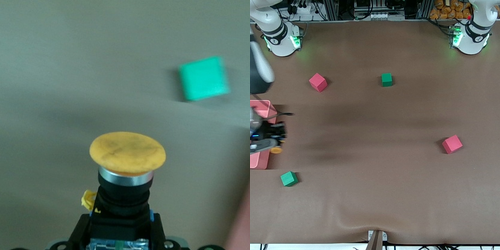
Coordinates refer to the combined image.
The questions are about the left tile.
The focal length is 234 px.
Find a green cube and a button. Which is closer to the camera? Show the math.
Green cube: at (203, 79), depth ~ 29.5 cm
Button: at (125, 181), depth ~ 12.0 cm
Depths: 12.0 < 29.5
Closer: button
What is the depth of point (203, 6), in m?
0.332
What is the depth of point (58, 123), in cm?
37.8
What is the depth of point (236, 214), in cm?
36.7
